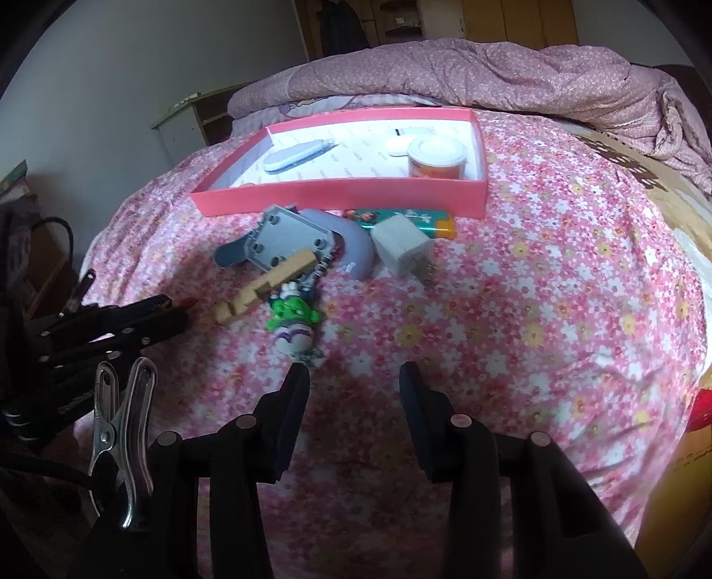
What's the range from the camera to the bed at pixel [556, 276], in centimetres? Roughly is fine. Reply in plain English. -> Measured from the camera, the bed at pixel [556, 276] is 13 centimetres away.
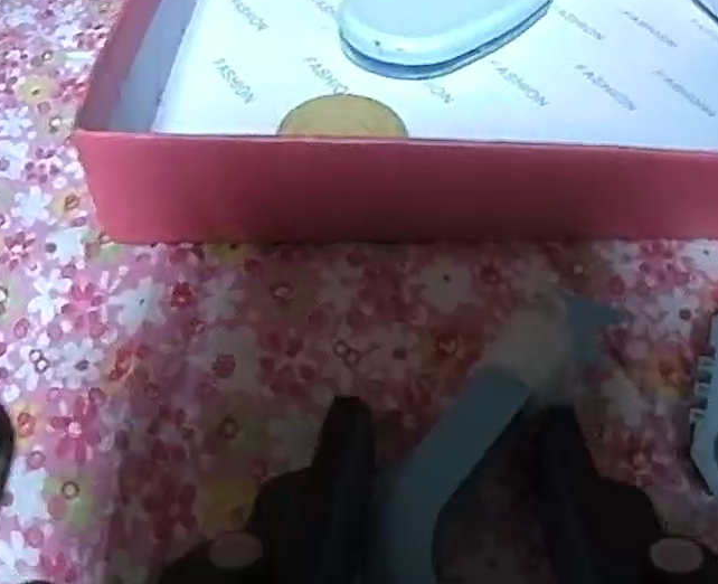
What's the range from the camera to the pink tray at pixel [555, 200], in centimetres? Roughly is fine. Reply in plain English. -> Measured from the camera, the pink tray at pixel [555, 200] is 14 centimetres away.
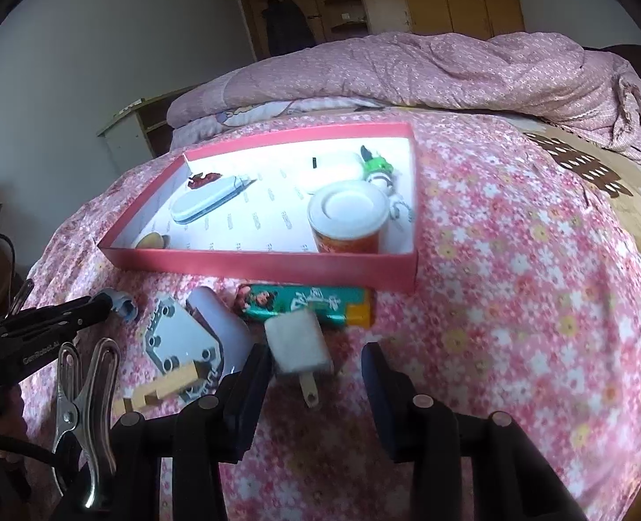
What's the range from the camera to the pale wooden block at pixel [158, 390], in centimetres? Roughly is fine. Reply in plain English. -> Measured from the camera, the pale wooden block at pixel [158, 390] is 11 centimetres away.
